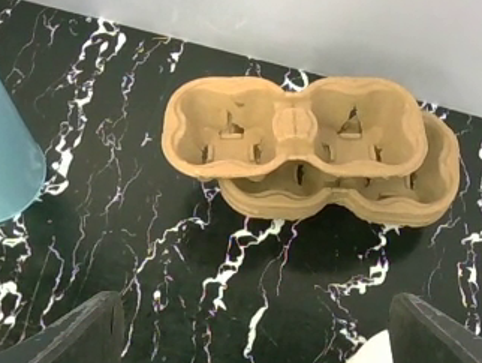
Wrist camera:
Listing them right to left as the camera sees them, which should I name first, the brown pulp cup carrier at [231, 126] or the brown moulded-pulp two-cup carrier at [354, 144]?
the brown moulded-pulp two-cup carrier
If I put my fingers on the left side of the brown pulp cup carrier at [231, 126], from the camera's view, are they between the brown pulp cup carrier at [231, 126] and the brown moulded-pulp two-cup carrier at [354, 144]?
no
